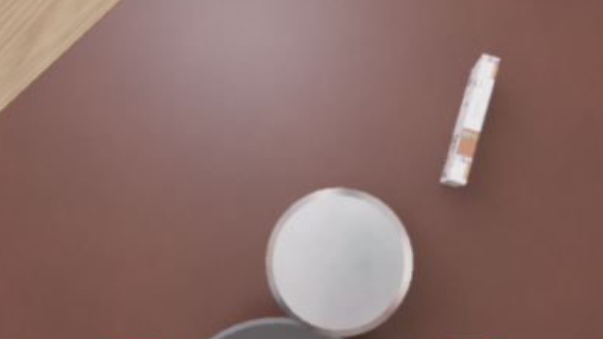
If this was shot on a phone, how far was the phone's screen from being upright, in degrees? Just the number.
83
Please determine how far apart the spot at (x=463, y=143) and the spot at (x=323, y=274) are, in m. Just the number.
0.12
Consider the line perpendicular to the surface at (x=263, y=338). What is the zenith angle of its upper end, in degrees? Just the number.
55
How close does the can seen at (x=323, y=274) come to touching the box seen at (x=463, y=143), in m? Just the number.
0.04
